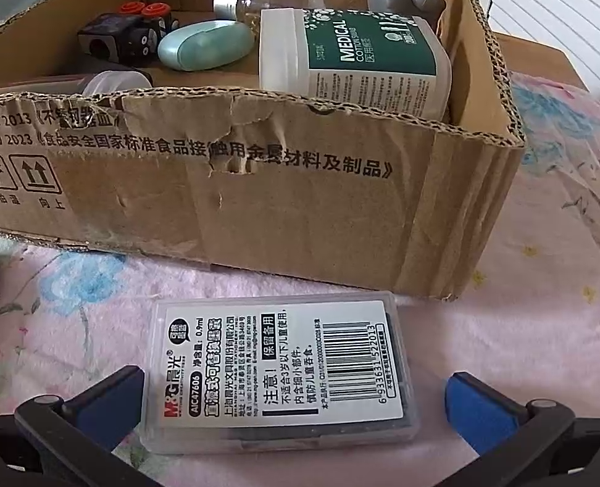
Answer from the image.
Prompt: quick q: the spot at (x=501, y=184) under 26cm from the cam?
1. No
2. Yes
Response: 2.

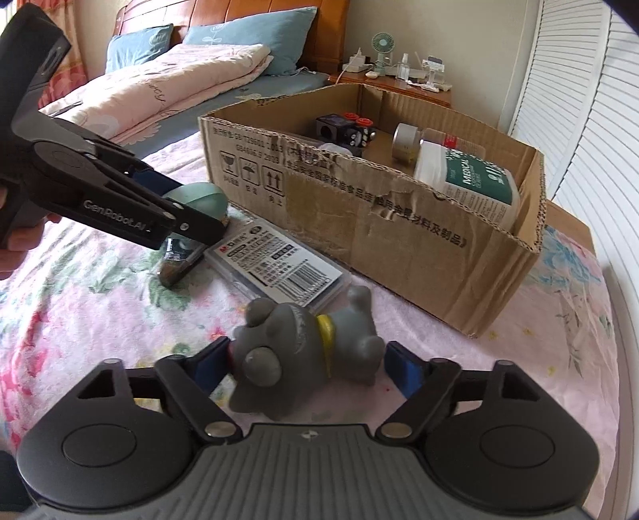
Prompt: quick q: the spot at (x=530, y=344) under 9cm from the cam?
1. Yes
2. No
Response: 2.

